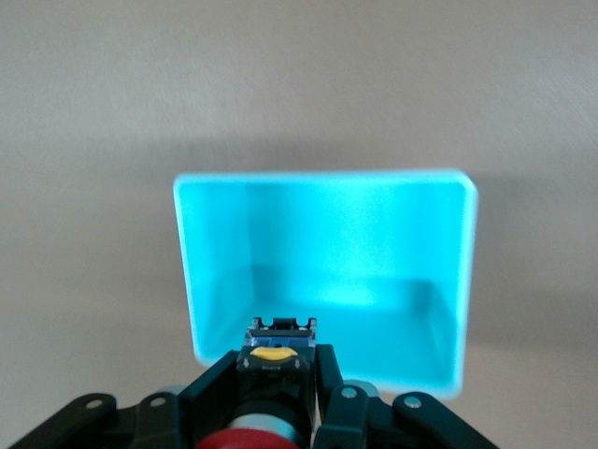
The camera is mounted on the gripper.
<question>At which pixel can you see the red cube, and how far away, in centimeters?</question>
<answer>not in frame</answer>
